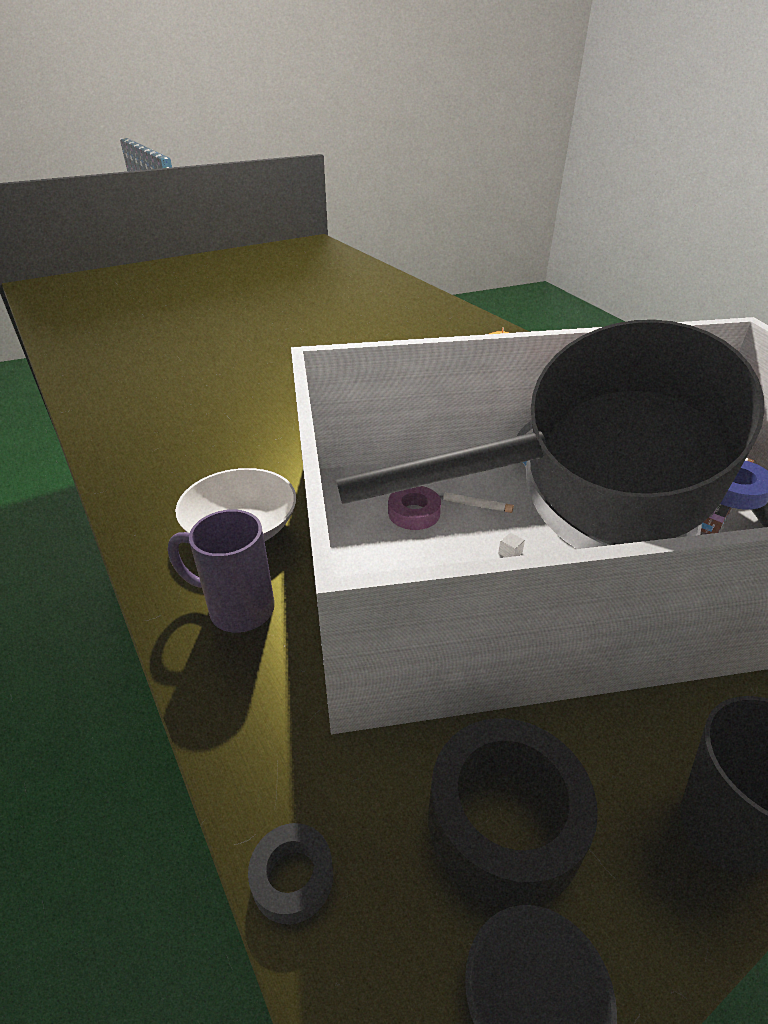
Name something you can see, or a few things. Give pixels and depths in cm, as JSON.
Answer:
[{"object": "mug", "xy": [231, 573], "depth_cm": 53.0}]

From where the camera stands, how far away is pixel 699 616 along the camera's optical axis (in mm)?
476

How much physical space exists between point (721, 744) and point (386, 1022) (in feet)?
0.950

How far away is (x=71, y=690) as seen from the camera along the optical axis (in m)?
1.617

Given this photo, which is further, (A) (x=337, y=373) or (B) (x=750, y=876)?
(A) (x=337, y=373)

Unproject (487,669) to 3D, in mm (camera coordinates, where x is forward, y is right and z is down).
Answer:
(473, 83, 126)

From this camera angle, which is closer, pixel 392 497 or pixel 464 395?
pixel 392 497

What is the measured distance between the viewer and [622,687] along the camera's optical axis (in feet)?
1.720

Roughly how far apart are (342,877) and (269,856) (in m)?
0.053

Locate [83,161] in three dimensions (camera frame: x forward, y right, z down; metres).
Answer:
(2.888, -1.467, -1.711)

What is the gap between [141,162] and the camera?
7.635ft

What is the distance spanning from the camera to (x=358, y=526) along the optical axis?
70.0cm

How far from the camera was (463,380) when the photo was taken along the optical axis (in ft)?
2.447

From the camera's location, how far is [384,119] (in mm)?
3301

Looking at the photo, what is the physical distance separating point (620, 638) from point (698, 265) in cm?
337.2

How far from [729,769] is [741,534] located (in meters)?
0.178

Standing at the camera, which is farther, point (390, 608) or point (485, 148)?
point (485, 148)

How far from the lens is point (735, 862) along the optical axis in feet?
1.316
